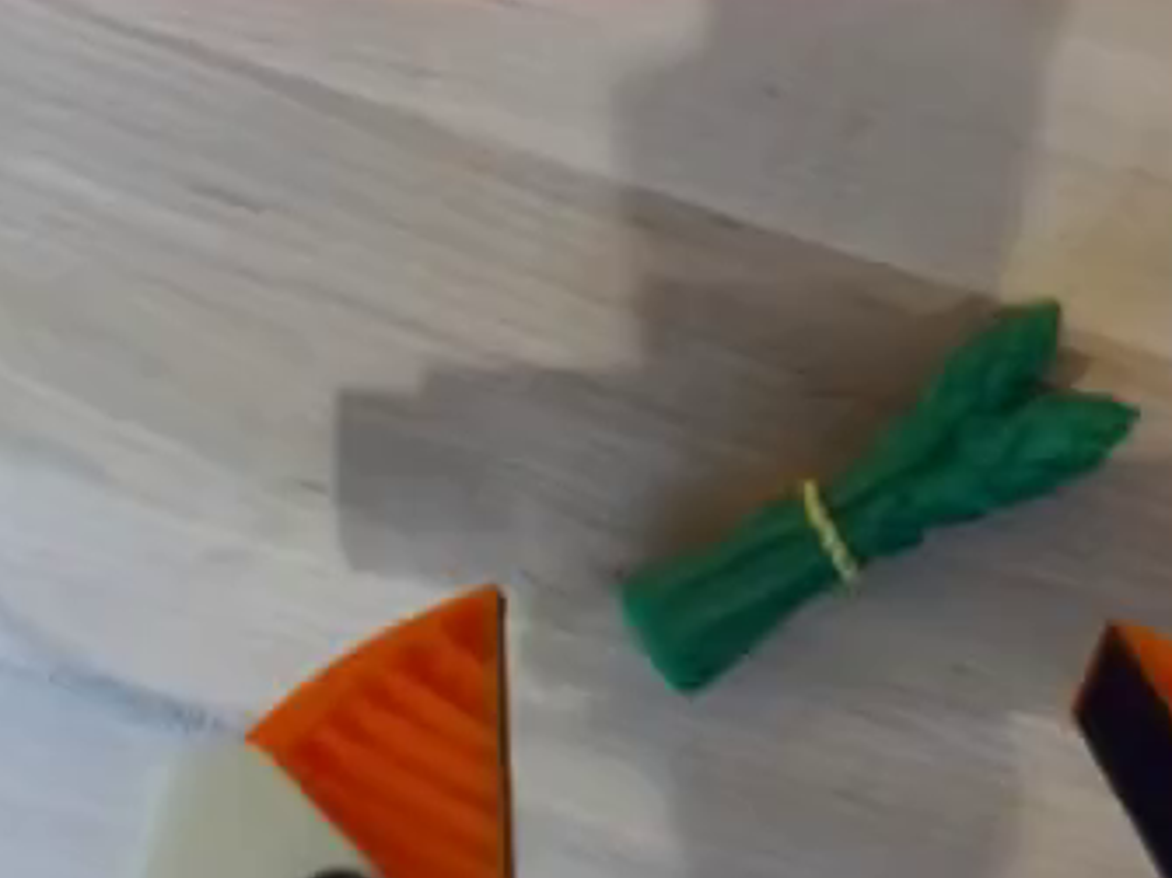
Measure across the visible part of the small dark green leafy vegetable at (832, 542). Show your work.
Real size ≈ 9.3 cm
Edges: (655, 669), (1051, 386)
Apparent size = √((1051 − 655)² + (669 − 386)²) = 487 px
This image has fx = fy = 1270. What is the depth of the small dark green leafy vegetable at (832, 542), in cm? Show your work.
Distance from the camera = focal length × real size / apparent size = 1270 × 9.3 / 487 = 24.3 cm
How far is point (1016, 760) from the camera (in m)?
0.279
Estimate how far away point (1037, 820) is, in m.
0.285
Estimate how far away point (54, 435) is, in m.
0.270
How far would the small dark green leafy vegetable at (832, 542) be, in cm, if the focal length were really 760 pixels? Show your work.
Distance from the camera = focal length × real size / apparent size = 760 × 9.3 / 487 = 14.5 cm
